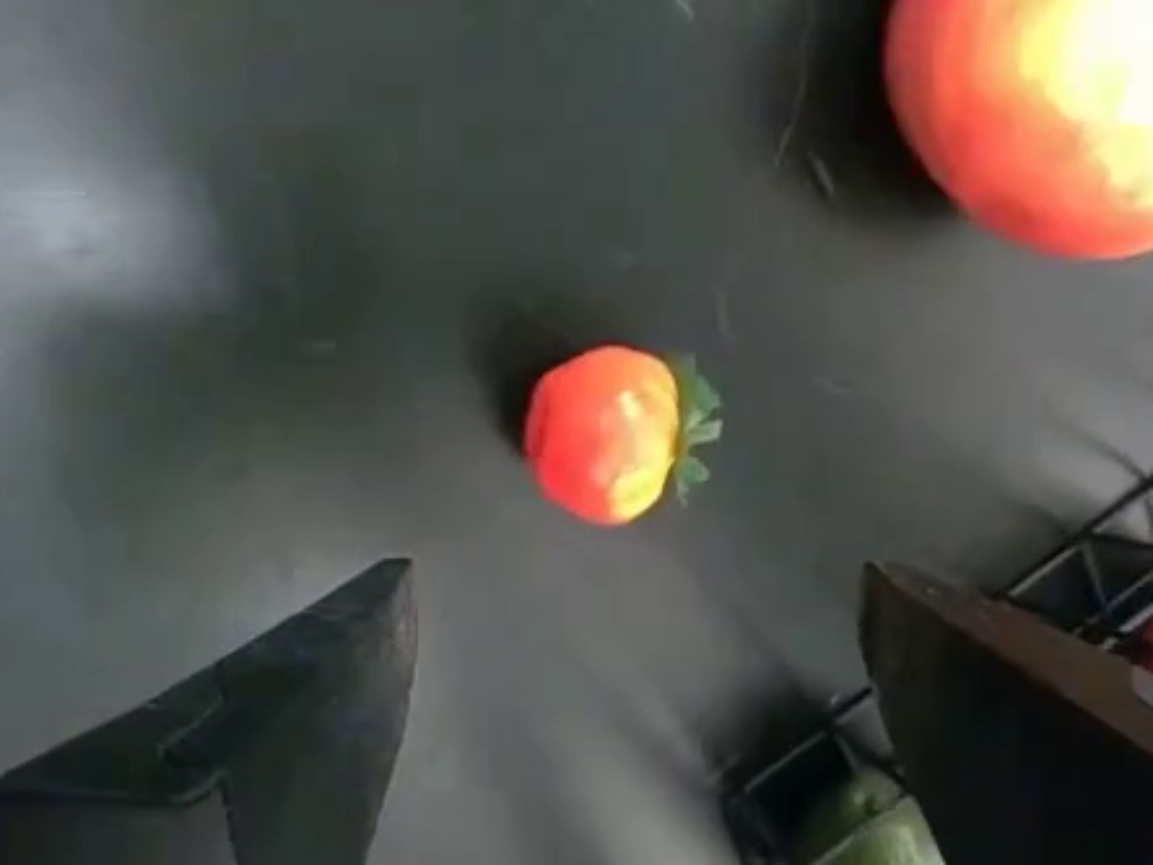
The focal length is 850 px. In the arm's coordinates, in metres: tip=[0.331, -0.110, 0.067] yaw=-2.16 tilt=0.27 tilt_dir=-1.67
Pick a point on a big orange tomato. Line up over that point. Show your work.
Big orange tomato: at (1099, 115)
Spot straight below the gripper: (572, 501)
Gap right in the picture ≈ 0.083 m
Gap up in the picture ≈ 0.067 m
Picture right, in the arm's axes = (cos(yaw), sin(yaw)) = (cos(-2.16), sin(-2.16)) = (-0.556, -0.831)
Picture up, in the arm's axes = (-sin(yaw), cos(yaw)) = (0.831, -0.556)
Move = gap right × picture right + gap up × picture up = 0.083 × (-0.556, -0.831) + 0.067 × (0.831, -0.556) = (0.010, -0.106) m
Goal = tip + move = (0.331, -0.110) + (0.010, -0.106) = (0.341, -0.216) m
Distance to move = √(0.010² + (-0.106)²) = 0.106 m
Lined up before the move (within 0.02 m)? 0.106 ≥ 0.02, so no
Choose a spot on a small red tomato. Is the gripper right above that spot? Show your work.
Small red tomato: at (621, 406)
Spot straight below the gripper: (572, 501)
Gap right in the picture ≈ 0.009 m
Gap up in the picture ≈ 0.018 m
Picture right, in the arm's axes = (cos(yaw), sin(yaw)) = (cos(-2.16), sin(-2.16)) = (-0.556, -0.831)
Picture up, in the arm's axes = (-sin(yaw), cos(yaw)) = (0.831, -0.556)
Move = gap right × picture right + gap up × picture up = 0.009 × (-0.556, -0.831) + 0.018 × (0.831, -0.556) = (0.010, -0.017) m
Goal = tip + move = (0.331, -0.110) + (0.010, -0.017) = (0.341, -0.127) m
Distance to move = √(0.010² + (-0.017)²) = 0.01972 m
Lined up (within 0.02 m)? 0.01972 < 0.02, so yes
